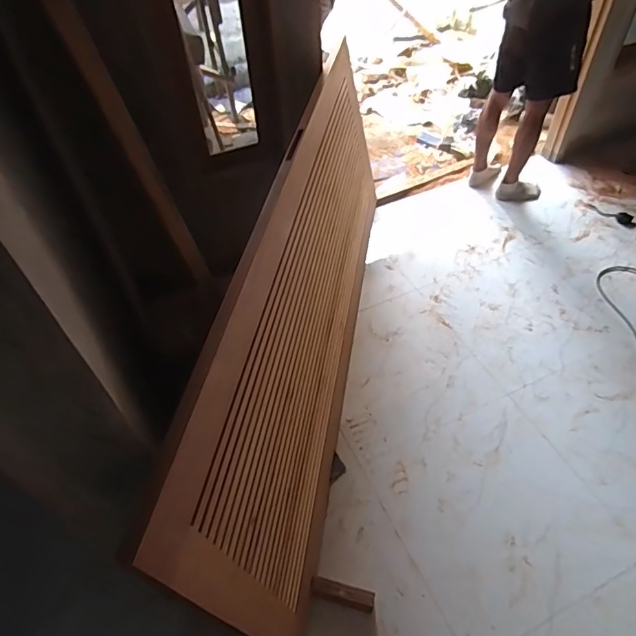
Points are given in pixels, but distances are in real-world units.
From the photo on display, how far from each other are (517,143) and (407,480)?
1.491 meters

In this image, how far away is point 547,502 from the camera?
4.408 ft

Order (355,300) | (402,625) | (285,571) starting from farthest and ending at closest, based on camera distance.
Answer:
(355,300) → (402,625) → (285,571)

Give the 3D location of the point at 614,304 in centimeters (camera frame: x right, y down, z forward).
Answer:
(111.5, -4.9, 177.9)

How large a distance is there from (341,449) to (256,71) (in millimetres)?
1260

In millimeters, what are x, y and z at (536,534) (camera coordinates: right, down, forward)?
(604, 596, 1296)

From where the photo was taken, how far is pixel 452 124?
2.634 metres

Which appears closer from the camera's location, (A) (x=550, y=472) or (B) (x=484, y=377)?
(A) (x=550, y=472)

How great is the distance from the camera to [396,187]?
93.76 inches

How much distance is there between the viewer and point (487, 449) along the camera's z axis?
1.466 metres

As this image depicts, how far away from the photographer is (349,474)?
4.700 ft

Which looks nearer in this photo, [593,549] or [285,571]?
[285,571]

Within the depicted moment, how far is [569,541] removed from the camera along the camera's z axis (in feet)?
4.193

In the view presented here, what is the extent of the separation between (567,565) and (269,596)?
2.647 feet

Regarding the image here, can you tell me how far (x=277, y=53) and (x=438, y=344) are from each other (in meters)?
1.130

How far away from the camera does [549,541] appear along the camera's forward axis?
128.3 centimetres

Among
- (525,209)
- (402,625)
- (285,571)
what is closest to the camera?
(285,571)

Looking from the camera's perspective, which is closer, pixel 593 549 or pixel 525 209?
pixel 593 549

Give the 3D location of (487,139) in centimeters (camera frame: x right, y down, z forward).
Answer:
(76.8, -80.8, 215.6)

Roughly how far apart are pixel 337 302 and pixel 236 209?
0.531 meters

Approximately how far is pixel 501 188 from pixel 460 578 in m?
1.670

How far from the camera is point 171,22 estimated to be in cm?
145.0

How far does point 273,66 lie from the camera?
1584 millimetres
